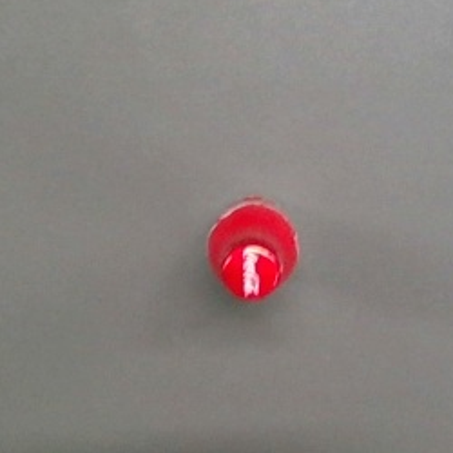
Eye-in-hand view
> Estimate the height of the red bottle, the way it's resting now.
18.8 cm
